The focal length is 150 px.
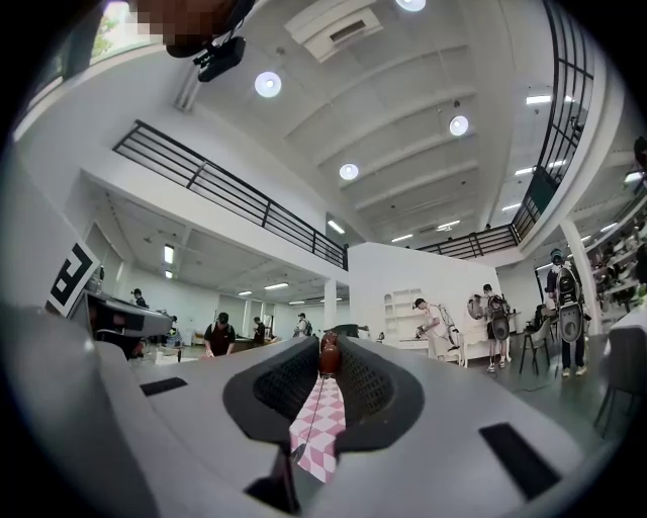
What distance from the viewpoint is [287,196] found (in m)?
3.999

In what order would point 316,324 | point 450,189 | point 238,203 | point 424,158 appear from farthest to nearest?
point 316,324 → point 450,189 → point 424,158 → point 238,203

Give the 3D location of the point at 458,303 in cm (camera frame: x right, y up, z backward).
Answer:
(315.5, -103.0, -296.7)

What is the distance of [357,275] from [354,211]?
3.637m

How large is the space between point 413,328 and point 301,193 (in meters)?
4.904

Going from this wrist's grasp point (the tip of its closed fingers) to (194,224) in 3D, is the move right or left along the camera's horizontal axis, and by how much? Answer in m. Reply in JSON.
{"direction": "left", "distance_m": 2.032}

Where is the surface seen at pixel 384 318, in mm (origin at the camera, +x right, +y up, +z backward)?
(1566, -1591, -3931)

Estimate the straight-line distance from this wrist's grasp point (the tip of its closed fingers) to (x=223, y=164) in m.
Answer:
3.899

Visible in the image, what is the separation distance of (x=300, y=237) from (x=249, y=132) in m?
3.229

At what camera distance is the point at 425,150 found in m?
4.351

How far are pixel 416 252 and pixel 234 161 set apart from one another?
16.962ft

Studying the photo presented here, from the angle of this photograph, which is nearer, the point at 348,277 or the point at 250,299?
the point at 348,277

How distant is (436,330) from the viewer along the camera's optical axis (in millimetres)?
2504

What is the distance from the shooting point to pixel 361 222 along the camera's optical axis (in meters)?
7.650

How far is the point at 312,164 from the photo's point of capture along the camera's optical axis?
16.589 ft

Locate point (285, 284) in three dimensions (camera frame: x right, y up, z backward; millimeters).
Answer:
(-1358, -789, -4807)

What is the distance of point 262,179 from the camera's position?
3.369 m

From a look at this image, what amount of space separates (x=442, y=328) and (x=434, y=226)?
24.029 feet

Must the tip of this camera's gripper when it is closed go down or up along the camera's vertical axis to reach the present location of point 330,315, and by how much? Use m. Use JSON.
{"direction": "down", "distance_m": 1.423}

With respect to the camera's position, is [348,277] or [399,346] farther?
[348,277]

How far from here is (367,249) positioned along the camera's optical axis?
5.003 metres

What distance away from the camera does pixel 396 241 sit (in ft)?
29.915

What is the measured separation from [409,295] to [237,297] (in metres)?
7.449

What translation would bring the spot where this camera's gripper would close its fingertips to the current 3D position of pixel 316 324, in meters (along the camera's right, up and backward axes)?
(-0.610, -3.605, -8.271)

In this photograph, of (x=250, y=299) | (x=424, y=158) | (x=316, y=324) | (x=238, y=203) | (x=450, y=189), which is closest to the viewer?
(x=238, y=203)

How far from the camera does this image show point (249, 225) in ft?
8.589

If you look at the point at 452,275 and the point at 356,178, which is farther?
the point at 356,178
